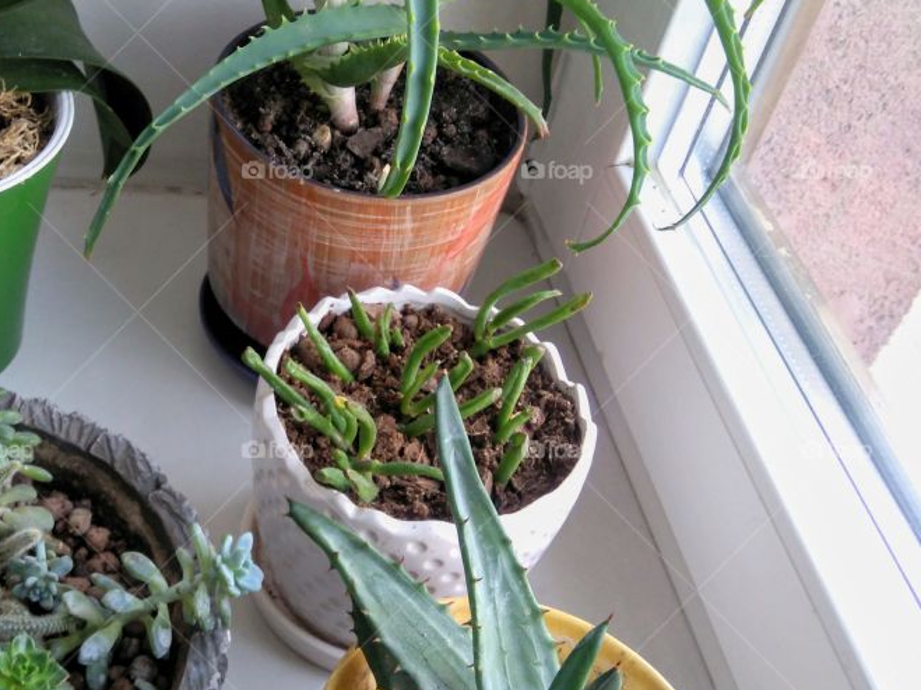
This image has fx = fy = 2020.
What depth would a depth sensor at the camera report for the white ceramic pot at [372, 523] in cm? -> 64.9
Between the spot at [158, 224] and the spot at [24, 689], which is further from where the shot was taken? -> spot at [158, 224]
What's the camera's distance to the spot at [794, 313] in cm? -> 74.1
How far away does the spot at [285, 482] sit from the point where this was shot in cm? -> 67.3
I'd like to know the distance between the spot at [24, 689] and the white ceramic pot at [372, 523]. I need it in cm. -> 12.4
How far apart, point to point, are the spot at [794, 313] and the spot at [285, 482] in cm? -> 20.8
